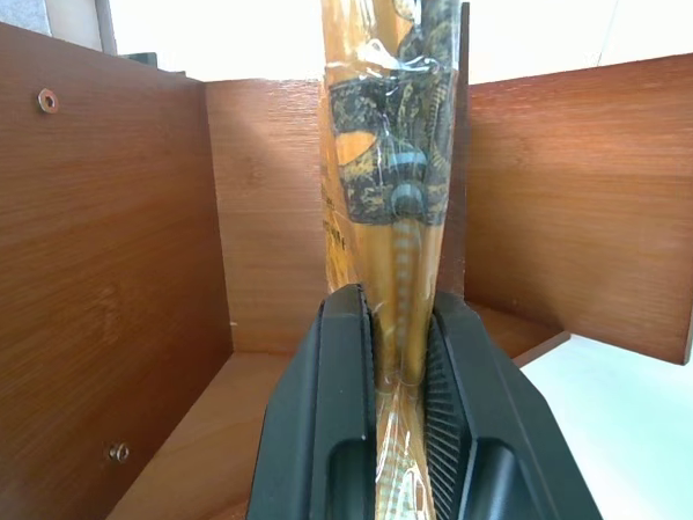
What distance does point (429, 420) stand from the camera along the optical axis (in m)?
0.079

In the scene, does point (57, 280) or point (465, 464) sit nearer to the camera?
point (465, 464)

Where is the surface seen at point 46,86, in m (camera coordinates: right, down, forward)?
(-0.123, -0.071, 0.183)

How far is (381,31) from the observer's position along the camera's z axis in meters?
0.070

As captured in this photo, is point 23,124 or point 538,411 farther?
point 23,124

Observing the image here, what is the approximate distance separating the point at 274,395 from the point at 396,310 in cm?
2.4

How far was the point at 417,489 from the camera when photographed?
0.093 metres

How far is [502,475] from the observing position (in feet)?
0.198

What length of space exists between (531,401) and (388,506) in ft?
0.169

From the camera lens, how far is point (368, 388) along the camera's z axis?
0.065 metres

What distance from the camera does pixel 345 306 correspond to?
79 mm

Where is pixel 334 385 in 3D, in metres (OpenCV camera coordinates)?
(-0.002, 0.018, 0.065)

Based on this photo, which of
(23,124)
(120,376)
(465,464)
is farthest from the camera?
(120,376)

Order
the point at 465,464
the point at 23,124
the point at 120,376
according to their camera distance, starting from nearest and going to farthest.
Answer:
the point at 465,464 < the point at 23,124 < the point at 120,376

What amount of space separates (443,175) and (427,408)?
4.1 cm

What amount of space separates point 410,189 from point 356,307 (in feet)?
0.072

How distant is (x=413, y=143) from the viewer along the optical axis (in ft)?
0.233

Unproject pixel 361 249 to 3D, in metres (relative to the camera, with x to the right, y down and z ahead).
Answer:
(0.002, -0.002, 0.077)

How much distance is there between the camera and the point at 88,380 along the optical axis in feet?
0.698

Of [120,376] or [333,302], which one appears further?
[120,376]

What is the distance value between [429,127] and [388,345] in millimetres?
37

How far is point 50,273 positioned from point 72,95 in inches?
3.12

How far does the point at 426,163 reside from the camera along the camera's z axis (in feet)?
0.234
